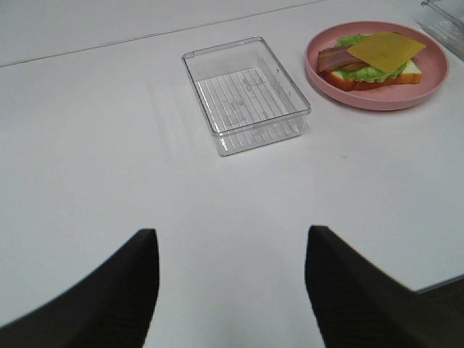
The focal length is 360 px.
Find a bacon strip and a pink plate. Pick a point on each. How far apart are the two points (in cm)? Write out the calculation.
Bacon strip: at (334, 57), depth ≈ 55.2 cm
Pink plate: at (394, 97), depth ≈ 52.8 cm
Offset in the image plane ≈ 10.3 cm
Depth offset = 55.2 - 52.8 = 2.4 cm
Total distance = √(offset in the image plane² + depth offset²) = √(10.3² + 2.4²) = 10.6 cm
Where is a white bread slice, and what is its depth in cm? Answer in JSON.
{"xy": [411, 75], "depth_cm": 53.5}
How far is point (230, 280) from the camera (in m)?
0.363
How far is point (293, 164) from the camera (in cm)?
46.1
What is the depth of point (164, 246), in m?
0.393
